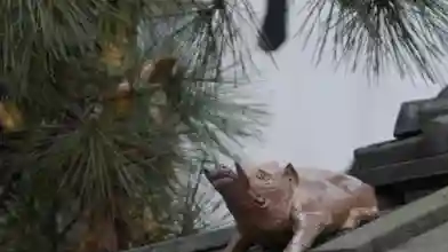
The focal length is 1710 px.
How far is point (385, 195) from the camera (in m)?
3.560
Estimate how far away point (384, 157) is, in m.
3.568
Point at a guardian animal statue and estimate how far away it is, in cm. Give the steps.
Pixel: (289, 206)
Opposite edges: (230, 209), (376, 202)
Span in pixels = √((376 − 230)² + (209 − 202)²) = 146 px
True span ≈ 27.0 cm
Depth = focal length × true span / span in pixels = 1710 × 27.0 / 146 = 316.2 cm
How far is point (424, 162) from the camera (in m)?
3.414
